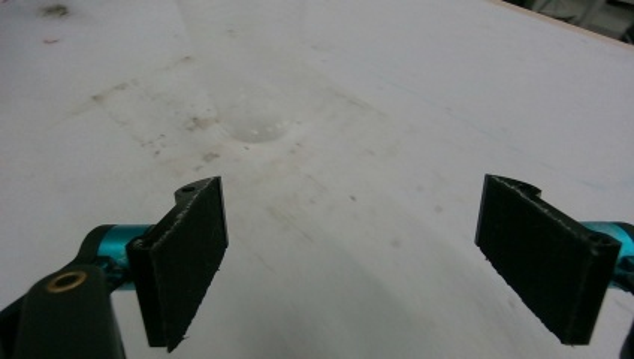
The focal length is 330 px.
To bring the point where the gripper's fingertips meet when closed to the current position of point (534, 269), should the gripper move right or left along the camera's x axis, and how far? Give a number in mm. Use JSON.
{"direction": "right", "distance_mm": 44}

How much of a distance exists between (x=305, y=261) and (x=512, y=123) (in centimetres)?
17.0

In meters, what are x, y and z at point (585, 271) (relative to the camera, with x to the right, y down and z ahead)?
(0.054, 0.019, 0.065)

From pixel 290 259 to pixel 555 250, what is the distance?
0.333 ft

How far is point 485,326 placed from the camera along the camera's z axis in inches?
5.23

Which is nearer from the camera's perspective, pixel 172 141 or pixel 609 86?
pixel 172 141

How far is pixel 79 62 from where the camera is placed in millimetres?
237

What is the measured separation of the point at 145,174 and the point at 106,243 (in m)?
0.11

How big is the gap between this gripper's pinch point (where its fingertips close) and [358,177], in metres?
0.07

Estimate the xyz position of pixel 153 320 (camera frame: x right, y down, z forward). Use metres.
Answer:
(-0.033, 0.029, 0.066)

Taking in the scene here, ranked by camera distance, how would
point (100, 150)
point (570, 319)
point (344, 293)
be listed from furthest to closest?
point (100, 150) > point (344, 293) > point (570, 319)

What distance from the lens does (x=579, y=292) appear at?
0.07 m

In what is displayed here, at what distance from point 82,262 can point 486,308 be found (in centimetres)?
14.5

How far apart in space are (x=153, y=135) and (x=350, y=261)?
136mm

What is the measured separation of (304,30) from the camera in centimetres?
28.3

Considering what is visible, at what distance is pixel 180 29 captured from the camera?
275 millimetres

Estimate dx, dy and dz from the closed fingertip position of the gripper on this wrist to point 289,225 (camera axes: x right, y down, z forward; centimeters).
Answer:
(-2.2, 1.6, 4.6)

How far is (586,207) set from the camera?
175 millimetres

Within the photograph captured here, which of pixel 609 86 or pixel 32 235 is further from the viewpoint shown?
pixel 609 86

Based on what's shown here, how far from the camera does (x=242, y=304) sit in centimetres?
13.4

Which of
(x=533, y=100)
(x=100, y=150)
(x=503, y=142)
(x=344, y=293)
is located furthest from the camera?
(x=533, y=100)

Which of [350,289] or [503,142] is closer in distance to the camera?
[350,289]

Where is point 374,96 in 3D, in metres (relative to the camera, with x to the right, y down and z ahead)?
(0.040, -0.058, 0.227)

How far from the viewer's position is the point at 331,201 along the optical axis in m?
0.17

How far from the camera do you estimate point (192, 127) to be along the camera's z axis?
198 mm

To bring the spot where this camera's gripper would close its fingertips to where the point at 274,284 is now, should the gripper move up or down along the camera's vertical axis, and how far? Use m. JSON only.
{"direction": "down", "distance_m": 0.039}

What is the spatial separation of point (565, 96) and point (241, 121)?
0.24 metres
